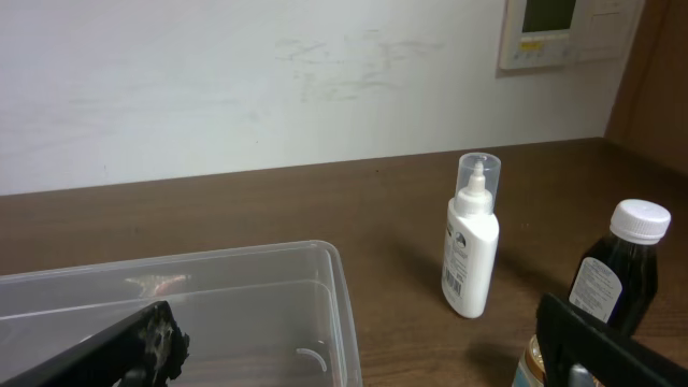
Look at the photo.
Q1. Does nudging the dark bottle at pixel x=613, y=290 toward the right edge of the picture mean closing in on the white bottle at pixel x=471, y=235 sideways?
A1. no

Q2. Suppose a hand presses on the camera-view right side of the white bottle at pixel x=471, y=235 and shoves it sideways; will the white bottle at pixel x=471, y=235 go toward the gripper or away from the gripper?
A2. toward the gripper

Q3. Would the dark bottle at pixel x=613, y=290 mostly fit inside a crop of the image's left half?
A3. no

